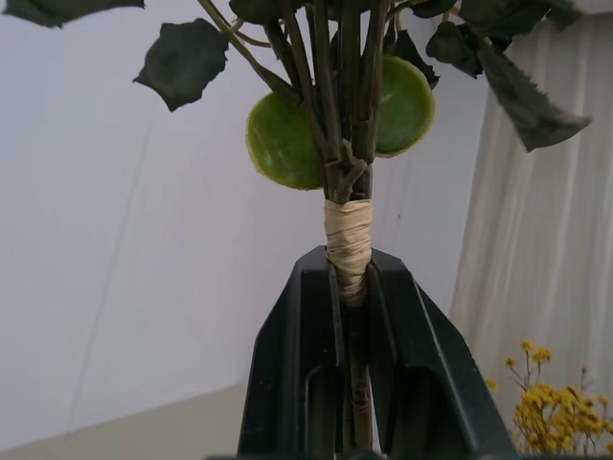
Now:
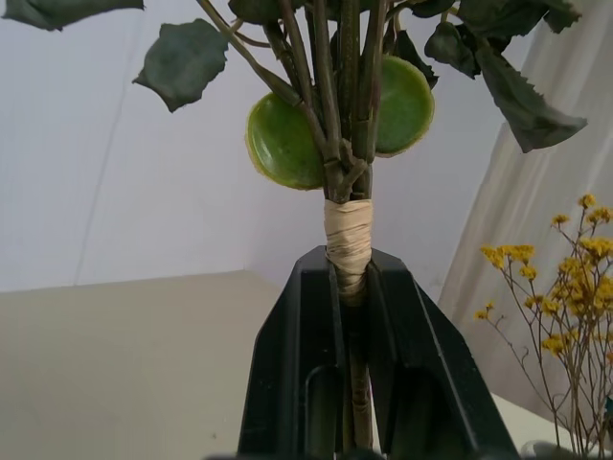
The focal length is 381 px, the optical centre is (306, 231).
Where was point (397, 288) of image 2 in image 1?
on the gripper
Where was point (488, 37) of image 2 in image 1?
on the gripper
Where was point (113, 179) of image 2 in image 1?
[108, 318]
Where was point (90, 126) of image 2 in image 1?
[87, 274]
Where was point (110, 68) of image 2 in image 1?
[107, 221]
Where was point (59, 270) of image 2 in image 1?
[53, 417]
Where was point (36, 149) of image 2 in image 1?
[38, 303]
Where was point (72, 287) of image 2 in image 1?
[64, 433]
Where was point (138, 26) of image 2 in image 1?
[131, 182]
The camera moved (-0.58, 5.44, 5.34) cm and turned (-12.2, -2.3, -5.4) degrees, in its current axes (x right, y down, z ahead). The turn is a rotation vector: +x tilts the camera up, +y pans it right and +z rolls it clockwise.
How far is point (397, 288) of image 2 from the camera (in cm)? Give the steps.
In image 1: it moves with the camera, so can't triangulate
Depth by eye ≈ 7.4 cm
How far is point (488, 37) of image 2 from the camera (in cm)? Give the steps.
In image 1: it moves with the camera, so can't triangulate
Depth by eye ≈ 9.7 cm
